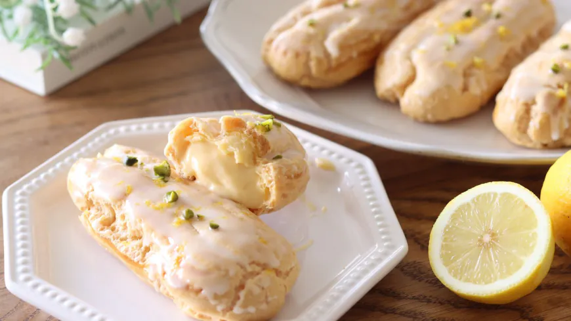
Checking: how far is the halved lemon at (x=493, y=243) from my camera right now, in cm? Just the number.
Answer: 43.0
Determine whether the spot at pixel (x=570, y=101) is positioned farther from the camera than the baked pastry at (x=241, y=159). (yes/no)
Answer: Yes.
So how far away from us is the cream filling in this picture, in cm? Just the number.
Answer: 43.8
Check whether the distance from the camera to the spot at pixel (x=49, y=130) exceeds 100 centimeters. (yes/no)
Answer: No.
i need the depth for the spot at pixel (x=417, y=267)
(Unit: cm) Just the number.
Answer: 46.3
